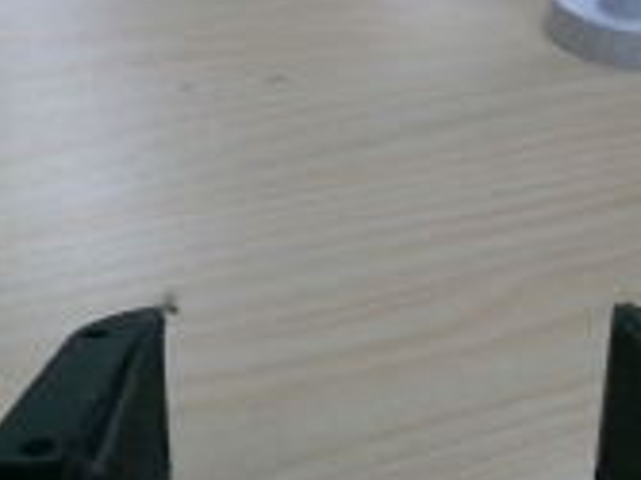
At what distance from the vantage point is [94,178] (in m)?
0.246

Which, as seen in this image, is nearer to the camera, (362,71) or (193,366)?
(193,366)

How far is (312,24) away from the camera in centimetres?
34.6

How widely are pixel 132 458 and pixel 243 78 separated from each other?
23.9 centimetres

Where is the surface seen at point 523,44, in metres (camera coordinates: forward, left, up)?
(0.352, -0.084, 0.081)

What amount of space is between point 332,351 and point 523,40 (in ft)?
0.681

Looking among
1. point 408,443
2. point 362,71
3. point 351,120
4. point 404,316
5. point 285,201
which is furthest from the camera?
point 362,71

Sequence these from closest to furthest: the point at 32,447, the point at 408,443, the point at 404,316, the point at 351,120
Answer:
the point at 32,447 → the point at 408,443 → the point at 404,316 → the point at 351,120

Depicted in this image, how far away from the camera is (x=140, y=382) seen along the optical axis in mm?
84

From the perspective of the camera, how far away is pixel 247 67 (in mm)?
313

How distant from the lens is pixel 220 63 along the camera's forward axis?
1.025ft

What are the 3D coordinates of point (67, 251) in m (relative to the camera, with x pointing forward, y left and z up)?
(0.218, 0.066, -0.003)

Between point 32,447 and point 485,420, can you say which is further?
point 485,420

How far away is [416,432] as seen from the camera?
0.181 meters

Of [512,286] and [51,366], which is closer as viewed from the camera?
[51,366]

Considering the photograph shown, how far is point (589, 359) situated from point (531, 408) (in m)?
0.027

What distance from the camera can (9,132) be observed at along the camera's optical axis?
10.36 inches

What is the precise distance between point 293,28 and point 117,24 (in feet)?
0.228

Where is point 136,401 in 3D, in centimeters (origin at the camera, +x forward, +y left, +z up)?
(8.1, 1.8, -1.6)

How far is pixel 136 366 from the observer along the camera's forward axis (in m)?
0.084

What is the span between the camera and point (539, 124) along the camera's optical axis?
11.74 inches

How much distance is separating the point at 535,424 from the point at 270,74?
17.3 cm

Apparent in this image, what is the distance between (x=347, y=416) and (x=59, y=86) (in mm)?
169
